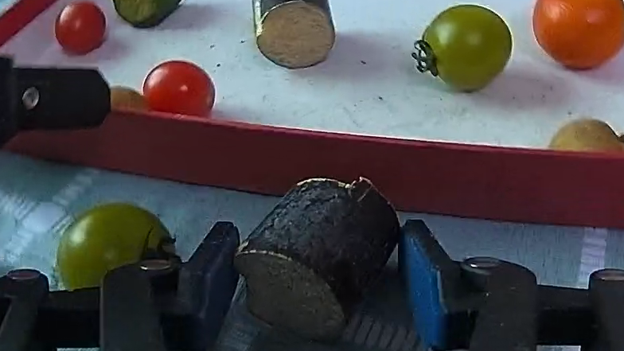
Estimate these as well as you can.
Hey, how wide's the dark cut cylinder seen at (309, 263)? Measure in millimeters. 27 millimeters.
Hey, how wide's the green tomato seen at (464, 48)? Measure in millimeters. 35 millimeters.
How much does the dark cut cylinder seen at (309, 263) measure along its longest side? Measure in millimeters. 40 millimeters.
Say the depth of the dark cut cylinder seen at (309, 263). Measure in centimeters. 11.8 centimeters.
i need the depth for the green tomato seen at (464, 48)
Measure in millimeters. 224 millimeters.
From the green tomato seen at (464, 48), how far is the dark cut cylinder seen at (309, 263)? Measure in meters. 0.131 meters.
